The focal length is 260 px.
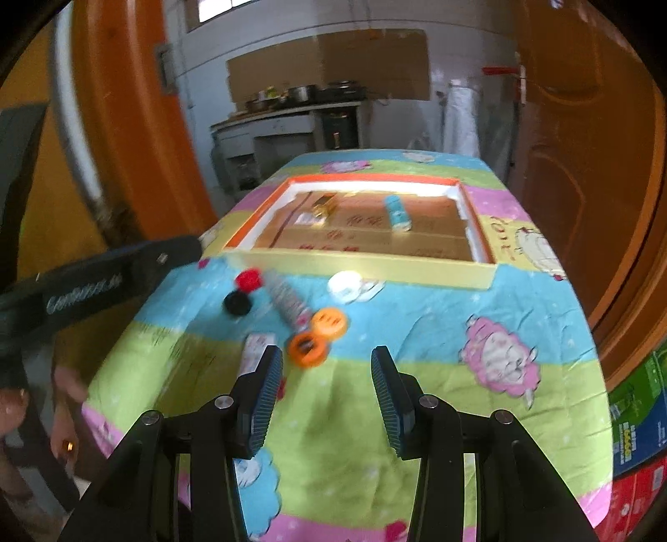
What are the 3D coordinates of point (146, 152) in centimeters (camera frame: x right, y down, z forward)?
(-25.3, -18.4, 25.4)

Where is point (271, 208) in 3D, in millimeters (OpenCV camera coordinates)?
(-90, -119, 381)

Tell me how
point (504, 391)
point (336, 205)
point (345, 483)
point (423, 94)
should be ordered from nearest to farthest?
point (345, 483) → point (504, 391) → point (336, 205) → point (423, 94)

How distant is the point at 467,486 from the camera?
10.9 centimetres

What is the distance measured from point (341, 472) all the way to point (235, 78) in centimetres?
276.3

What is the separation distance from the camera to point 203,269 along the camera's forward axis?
1.024 feet

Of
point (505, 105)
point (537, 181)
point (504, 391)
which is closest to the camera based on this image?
point (504, 391)

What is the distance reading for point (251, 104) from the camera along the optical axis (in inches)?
61.88

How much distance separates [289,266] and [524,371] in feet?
0.819

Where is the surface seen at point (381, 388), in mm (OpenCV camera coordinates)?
(21, 41, 95)

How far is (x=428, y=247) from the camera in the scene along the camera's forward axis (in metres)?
0.284

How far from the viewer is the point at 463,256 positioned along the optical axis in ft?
0.876

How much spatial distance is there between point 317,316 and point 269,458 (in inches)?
4.87

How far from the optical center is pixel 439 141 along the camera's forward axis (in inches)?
68.33

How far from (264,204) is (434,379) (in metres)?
0.324

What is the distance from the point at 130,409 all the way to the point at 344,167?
0.580m

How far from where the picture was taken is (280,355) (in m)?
0.115

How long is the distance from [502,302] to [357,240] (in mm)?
182

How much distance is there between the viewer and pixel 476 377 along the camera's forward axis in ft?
0.545

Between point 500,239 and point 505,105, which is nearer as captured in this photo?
point 500,239

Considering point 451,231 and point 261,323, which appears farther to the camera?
point 451,231

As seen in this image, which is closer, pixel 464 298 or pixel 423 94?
pixel 464 298

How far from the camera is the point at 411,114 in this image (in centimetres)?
165.7
